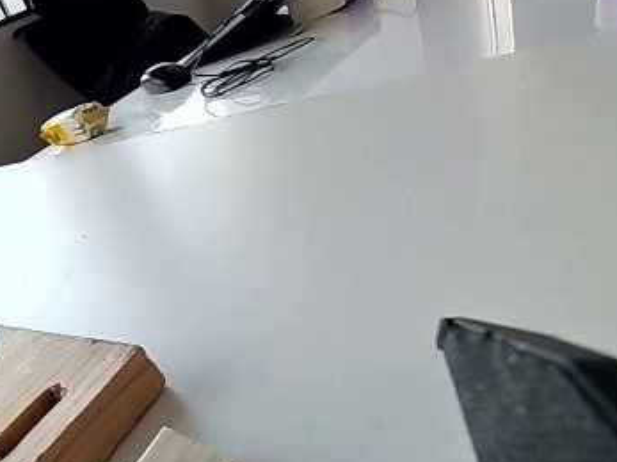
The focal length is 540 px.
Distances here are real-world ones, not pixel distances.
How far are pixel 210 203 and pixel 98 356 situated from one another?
0.655ft

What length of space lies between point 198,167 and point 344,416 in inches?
13.50

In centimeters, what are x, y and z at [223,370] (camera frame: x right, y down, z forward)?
(-3.7, 6.0, 22.6)

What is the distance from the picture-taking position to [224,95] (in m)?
0.709

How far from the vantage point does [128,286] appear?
12.75 inches

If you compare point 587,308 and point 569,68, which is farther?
point 569,68

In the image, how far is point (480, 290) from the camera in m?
0.227

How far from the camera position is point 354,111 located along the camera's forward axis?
47.7 centimetres

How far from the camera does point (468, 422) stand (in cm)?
8.9

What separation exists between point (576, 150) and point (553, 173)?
2.4 centimetres

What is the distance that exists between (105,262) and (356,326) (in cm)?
21.6

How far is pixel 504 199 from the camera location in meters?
0.283

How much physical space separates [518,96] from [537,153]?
3.54 inches

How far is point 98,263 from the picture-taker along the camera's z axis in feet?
1.208

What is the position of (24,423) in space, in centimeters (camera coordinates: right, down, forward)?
(-11.4, 7.7, 19.7)

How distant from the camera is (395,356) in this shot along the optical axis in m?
0.206

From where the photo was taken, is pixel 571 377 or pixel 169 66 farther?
pixel 169 66

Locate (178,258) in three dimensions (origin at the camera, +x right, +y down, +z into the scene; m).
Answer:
(-0.083, 0.017, 0.338)

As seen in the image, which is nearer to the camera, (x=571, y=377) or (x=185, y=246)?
(x=571, y=377)

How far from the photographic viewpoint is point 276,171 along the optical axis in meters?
0.416

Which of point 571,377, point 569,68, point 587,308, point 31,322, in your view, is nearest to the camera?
point 571,377

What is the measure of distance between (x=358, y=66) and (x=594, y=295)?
0.448 meters

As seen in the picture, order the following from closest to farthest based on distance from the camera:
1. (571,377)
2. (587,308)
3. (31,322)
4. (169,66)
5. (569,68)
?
(571,377)
(587,308)
(31,322)
(569,68)
(169,66)
